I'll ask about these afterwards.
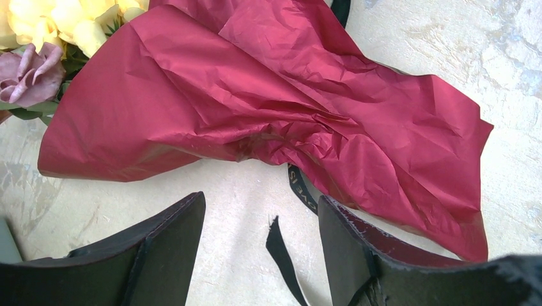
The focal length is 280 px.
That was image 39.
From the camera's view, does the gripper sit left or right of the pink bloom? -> right
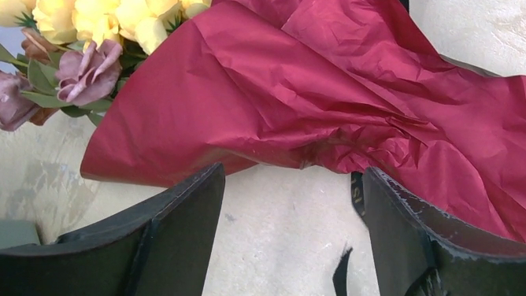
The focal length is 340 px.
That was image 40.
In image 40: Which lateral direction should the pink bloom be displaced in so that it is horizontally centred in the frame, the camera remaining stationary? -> right
